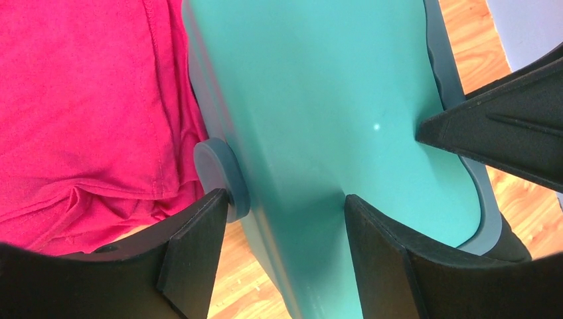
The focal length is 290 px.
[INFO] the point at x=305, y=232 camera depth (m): 0.138
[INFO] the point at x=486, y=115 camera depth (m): 0.141
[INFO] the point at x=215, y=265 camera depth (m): 0.124
